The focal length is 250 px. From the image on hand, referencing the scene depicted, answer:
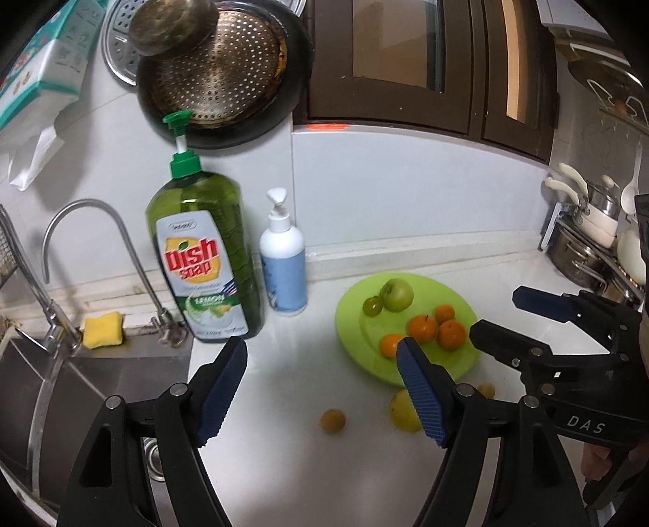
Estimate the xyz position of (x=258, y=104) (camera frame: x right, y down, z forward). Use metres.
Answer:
(-0.072, -0.196, 0.230)

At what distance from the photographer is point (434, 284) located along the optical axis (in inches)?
15.76

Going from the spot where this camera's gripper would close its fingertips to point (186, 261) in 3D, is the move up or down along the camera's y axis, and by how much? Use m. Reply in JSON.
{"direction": "up", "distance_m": 0.050}

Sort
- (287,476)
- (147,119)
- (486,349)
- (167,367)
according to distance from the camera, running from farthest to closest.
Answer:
(167,367) > (147,119) > (287,476) > (486,349)

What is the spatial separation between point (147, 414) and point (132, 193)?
14.15 inches

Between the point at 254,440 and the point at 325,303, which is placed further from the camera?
the point at 325,303

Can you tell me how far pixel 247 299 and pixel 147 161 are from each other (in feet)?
0.817

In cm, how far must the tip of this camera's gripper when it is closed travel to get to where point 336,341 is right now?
21.5

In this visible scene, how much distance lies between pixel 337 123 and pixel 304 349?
0.348 m

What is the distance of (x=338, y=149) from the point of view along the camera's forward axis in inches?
12.76

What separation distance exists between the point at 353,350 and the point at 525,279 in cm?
46.9

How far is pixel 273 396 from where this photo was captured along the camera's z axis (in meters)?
0.269

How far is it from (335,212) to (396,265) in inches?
6.45

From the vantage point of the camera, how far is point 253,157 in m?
0.305

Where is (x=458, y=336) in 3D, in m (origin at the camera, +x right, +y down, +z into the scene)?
(0.183, 0.081, 0.290)

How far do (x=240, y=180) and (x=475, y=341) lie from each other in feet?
1.093

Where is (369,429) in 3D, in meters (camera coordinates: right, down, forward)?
(0.053, 0.170, 0.235)

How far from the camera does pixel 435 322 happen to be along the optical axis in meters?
0.312

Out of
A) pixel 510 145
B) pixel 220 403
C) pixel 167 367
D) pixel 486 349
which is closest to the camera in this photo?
pixel 220 403

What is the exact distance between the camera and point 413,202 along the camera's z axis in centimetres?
40.2

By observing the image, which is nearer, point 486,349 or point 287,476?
point 486,349

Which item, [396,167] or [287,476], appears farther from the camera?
[396,167]

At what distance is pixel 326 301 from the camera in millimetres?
402

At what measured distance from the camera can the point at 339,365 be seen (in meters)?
0.305

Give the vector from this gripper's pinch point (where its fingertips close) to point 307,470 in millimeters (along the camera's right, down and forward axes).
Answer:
(-15, 165, 66)

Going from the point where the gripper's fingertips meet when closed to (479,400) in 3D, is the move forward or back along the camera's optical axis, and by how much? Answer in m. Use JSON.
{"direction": "back", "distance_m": 0.067}

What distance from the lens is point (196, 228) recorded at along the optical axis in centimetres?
21.8
